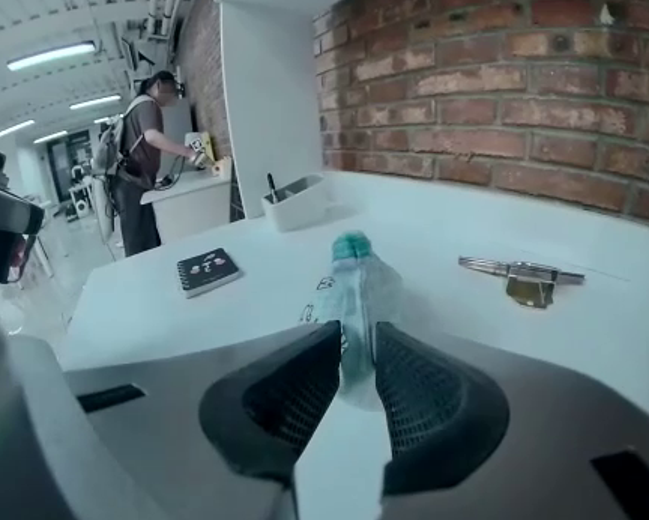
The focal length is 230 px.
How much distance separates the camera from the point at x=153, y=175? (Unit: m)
I'd say 1.250 m.
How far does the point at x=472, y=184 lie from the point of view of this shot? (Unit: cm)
Around 36.4 cm.
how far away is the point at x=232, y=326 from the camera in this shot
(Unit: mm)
Somewhere near 241 mm.
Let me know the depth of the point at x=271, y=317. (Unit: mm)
247 mm or so.
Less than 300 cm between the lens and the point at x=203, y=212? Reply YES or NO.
YES.
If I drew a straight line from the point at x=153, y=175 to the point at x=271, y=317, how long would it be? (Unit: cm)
Just about 156.6 cm.
